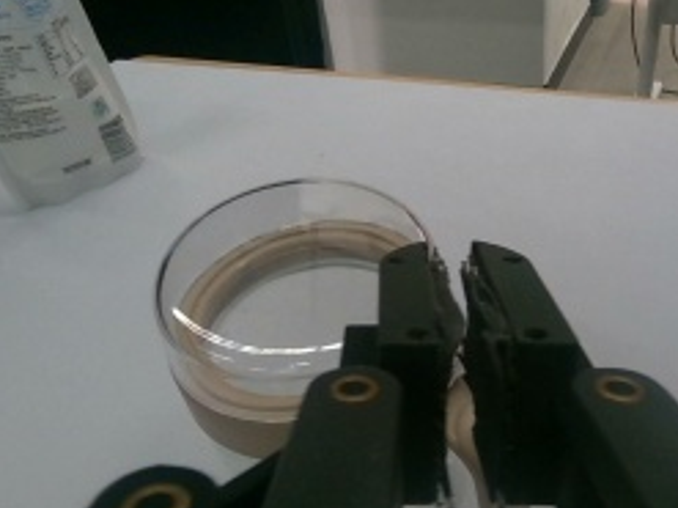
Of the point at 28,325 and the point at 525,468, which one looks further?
the point at 28,325

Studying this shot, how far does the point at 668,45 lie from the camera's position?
6.408ft

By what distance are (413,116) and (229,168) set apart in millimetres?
145

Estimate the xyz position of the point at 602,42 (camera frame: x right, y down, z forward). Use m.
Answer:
(0.955, -0.767, 2.074)

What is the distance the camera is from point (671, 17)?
1466 millimetres

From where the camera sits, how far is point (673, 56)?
1.90 meters

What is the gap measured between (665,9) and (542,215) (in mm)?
1467

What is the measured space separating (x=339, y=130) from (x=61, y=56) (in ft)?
0.62

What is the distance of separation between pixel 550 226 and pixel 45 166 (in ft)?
1.10

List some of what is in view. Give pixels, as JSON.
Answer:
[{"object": "jar", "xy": [278, 306]}]

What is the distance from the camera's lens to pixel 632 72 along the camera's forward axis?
1.85 meters

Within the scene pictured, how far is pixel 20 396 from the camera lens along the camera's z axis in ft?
0.98

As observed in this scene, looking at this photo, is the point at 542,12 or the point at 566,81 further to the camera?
the point at 566,81

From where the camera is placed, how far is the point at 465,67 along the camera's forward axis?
1787 mm

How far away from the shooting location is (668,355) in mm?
244

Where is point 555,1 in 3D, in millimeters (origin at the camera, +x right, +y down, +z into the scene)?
(636, -740, 1690)

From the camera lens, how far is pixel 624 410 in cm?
6.3
